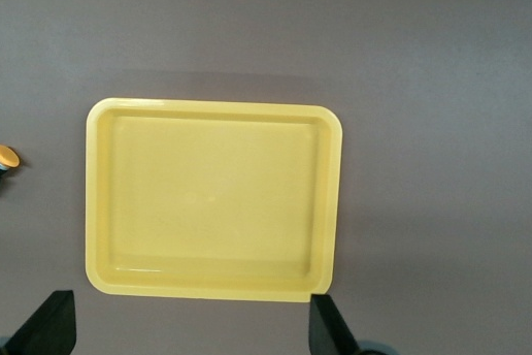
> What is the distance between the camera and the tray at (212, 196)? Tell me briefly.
The tray sits about 55.4 cm away.
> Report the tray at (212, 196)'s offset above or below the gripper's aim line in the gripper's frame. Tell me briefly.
You'd move 4.0 cm down.
